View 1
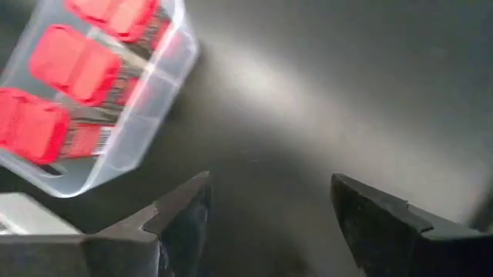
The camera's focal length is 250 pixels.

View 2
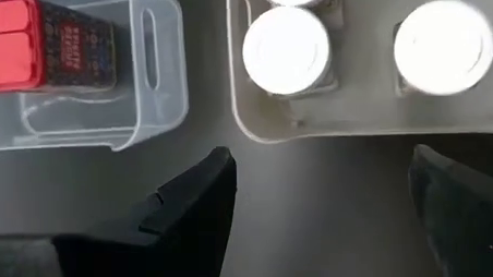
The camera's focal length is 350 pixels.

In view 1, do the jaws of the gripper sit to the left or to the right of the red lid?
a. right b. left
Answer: a. right
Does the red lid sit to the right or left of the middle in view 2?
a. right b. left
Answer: b. left
